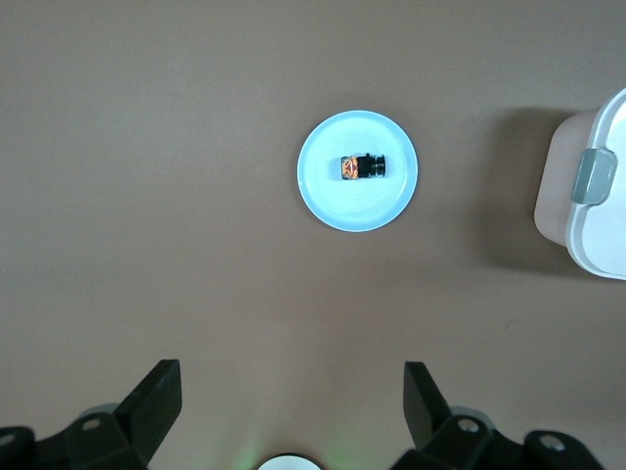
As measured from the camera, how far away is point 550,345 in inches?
25.69

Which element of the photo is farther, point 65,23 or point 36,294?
point 36,294

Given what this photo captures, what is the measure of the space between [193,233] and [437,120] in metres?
0.434

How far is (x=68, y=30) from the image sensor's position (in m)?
0.578

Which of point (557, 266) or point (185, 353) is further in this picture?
point (185, 353)

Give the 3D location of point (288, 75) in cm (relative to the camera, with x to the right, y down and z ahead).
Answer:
(-4.3, -25.1, 58.1)

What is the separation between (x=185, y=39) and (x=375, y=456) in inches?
31.02

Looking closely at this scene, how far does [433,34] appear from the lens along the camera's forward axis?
56.4 centimetres

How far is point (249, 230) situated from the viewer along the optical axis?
0.630m

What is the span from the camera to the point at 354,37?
0.568m

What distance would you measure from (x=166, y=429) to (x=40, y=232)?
2.165ft

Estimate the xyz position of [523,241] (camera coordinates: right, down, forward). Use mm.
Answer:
(341, 3, 619)

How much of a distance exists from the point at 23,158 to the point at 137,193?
0.637ft

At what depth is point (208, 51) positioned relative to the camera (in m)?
0.578

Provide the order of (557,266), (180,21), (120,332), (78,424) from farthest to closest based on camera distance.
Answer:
(120,332)
(557,266)
(180,21)
(78,424)

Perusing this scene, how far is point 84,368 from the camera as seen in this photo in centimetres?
68.8

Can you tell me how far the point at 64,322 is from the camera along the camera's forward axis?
26.44 inches
